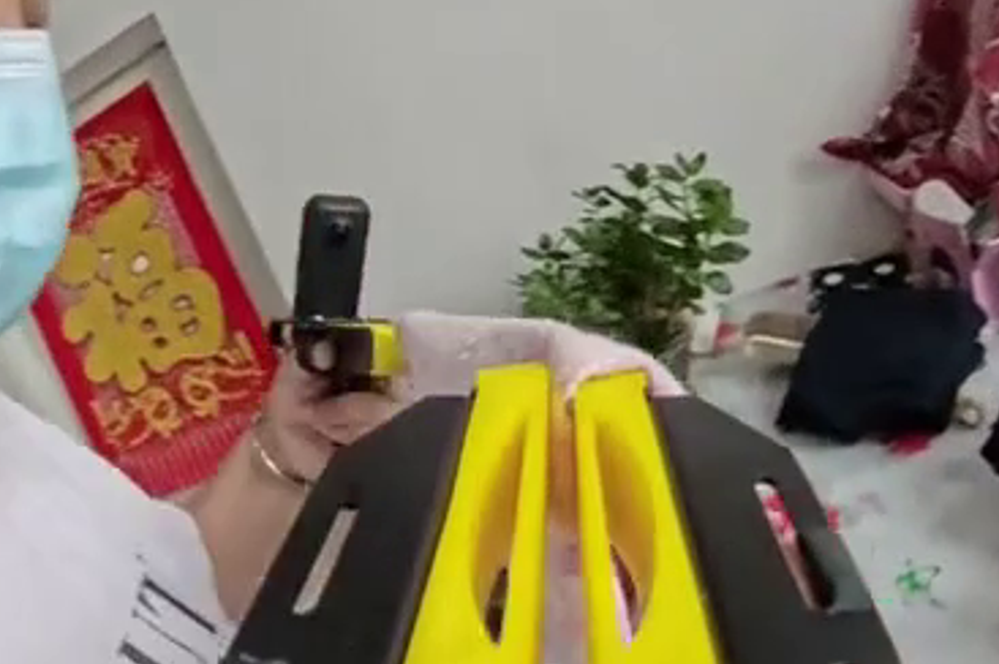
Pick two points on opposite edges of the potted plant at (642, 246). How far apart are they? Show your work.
Actual span ≈ 28.1 cm
Endpoints: (573, 219), (730, 281)
Span in pixels = √((730 − 573)² + (281 − 219)²) = 169 px
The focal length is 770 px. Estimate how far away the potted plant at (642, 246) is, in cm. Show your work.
Depth = focal length × actual span ÷ span in pixels = 770 × 28.1 ÷ 169 = 128.0 cm
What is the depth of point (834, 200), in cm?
154.5
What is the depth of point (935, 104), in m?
1.365
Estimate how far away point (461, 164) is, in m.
1.559
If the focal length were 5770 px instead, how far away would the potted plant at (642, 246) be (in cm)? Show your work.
Depth = focal length × actual span ÷ span in pixels = 5770 × 28.1 ÷ 169 = 959.4 cm
